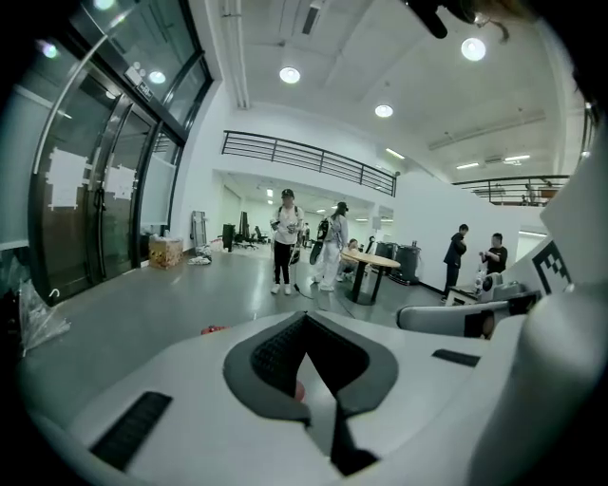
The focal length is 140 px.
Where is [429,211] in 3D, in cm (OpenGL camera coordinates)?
(387.3, 97.5, -352.4)

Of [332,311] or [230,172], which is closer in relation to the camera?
[332,311]

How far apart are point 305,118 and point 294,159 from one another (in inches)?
68.76

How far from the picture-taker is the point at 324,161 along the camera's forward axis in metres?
4.285

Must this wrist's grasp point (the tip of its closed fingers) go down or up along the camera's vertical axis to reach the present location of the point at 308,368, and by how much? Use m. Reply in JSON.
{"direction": "down", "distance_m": 0.946}

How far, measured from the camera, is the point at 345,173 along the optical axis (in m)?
4.454

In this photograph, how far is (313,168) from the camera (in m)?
4.295

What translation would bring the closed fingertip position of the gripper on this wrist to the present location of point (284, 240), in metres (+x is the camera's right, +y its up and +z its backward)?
(-0.308, 0.088, -2.114)

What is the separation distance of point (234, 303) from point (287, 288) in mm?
882

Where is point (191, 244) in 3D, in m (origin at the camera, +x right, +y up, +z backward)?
(-2.836, -0.040, -3.089)

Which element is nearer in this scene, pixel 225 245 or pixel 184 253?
pixel 184 253

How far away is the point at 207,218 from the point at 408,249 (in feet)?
19.338

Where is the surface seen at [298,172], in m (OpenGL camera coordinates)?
(-0.152, 2.165, -4.125)

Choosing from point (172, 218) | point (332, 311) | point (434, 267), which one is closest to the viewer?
point (332, 311)

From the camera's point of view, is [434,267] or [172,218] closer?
[172,218]

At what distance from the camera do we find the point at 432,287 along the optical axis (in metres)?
3.087

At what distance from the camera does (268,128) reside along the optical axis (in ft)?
12.365

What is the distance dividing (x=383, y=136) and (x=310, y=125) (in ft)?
9.188

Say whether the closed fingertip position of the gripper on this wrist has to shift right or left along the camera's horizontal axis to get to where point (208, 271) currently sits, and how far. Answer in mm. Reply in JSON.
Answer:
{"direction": "left", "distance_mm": 1821}

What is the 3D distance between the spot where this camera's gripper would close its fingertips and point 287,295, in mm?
2197

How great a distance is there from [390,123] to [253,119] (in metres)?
4.891

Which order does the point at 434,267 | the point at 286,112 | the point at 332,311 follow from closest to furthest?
the point at 332,311, the point at 434,267, the point at 286,112

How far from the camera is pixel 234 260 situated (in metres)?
3.460

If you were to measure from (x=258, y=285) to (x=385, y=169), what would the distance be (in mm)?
6215

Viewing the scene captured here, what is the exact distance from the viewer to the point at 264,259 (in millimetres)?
4257

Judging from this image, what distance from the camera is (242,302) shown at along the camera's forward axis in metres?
1.716

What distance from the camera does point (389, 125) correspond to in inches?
156.97
